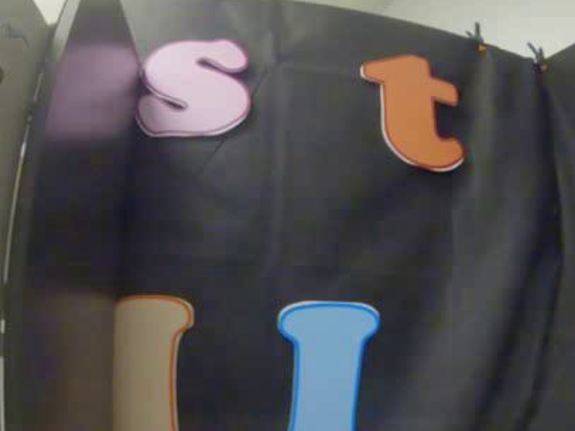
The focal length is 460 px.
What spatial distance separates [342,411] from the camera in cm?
64.7

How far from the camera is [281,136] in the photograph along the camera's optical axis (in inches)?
29.66

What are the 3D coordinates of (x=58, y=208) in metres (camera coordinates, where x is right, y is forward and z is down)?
(-0.211, 0.387, -0.017)

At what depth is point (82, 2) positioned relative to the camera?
41.3 centimetres

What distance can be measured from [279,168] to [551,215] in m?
0.530

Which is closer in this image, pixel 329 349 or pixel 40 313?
pixel 40 313

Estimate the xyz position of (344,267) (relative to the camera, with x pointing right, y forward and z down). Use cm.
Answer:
(9.0, 70.9, 9.1)

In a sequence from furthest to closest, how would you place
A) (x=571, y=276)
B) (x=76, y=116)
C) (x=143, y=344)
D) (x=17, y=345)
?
(x=571, y=276) > (x=143, y=344) > (x=76, y=116) > (x=17, y=345)

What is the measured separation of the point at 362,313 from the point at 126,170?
447 millimetres

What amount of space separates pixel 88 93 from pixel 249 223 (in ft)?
1.110

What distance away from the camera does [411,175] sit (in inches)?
30.30

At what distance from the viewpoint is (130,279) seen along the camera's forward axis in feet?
2.136

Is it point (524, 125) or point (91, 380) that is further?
point (524, 125)

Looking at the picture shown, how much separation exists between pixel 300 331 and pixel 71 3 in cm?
59.6

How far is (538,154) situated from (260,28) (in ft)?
1.961

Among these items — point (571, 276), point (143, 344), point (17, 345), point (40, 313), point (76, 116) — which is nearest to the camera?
point (17, 345)

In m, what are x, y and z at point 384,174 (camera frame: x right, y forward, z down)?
(0.166, 0.761, -0.085)

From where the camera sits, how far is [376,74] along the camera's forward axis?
826 mm

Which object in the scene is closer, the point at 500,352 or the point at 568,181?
the point at 500,352

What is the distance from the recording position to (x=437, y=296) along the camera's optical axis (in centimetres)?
71.9

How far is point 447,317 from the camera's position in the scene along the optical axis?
0.707 metres

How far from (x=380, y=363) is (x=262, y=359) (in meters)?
0.194

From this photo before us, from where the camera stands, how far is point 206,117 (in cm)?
74.3
